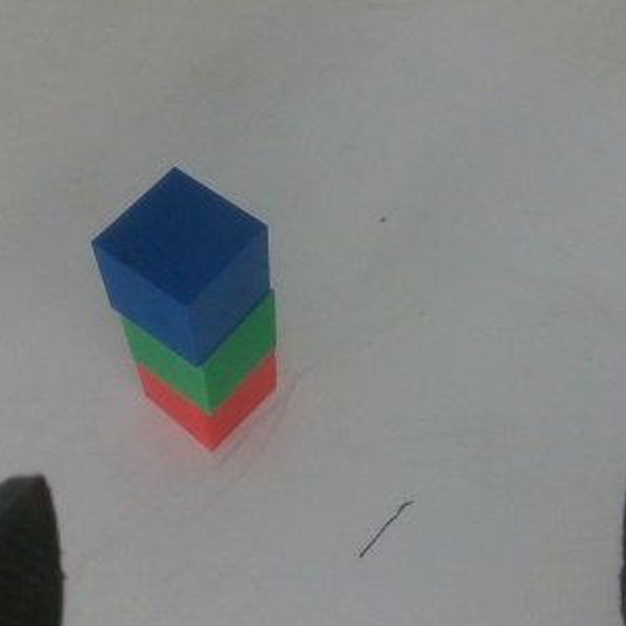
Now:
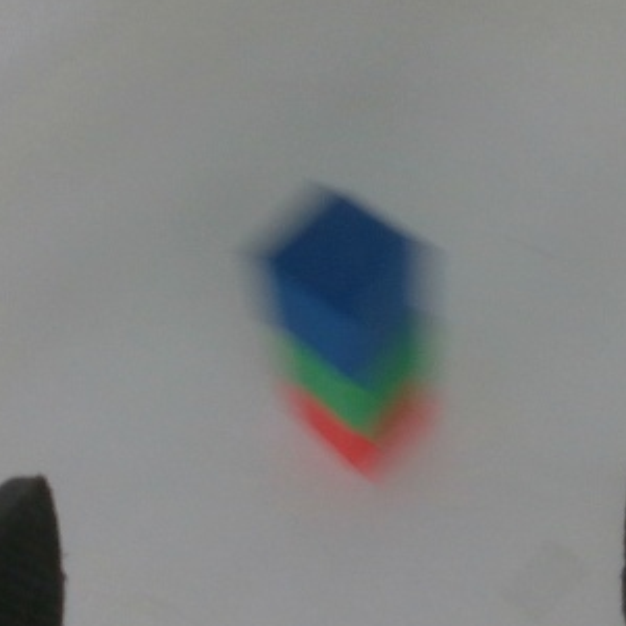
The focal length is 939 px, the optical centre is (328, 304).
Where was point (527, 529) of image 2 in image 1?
[373, 491]
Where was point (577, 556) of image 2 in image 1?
[420, 513]
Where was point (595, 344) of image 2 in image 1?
[433, 309]
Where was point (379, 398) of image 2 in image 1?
[223, 375]
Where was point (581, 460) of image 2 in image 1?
[422, 422]
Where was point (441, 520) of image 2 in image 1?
[292, 489]
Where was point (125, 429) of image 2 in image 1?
out of view
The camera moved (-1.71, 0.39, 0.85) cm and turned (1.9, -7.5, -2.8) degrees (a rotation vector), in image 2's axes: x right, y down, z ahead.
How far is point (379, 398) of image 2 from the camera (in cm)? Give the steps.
Same point in image 1: (223, 375)
Lens distortion: small
With the camera's turn undone = (223, 375) rotated by (-1.9, 7.5, 2.8) degrees = (342, 404)
Parallax in x = 342 − 379 = -37 px
Pixels from centre = 342 − 328 = 14 px
Depth = (focal length × move right − pixels from centre × move ahead) ÷ parallax = (939 × (-1.71) − 14 × 0.85) ÷ (-37) = (-1605.69 − 11.9) ÷ (-37) = -1617.59 ÷ (-37) = 43.7 cm
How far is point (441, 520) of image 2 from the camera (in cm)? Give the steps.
Same point in image 1: (292, 489)
Lens distortion: small
With the camera's turn undone = (292, 489) rotated by (-1.9, 7.5, 2.8) degrees = (405, 523)
Parallax in x = 405 − 441 = -36 px
Pixels from centre = 405 − 328 = 77 px
Depth = (focal length × move right − pixels from centre × move ahead) ÷ parallax = (939 × (-1.71) − 77 × 0.85) ÷ (-36) = (-1605.69 − 65.45) ÷ (-36) = -1671.14 ÷ (-36) = 46.4 cm
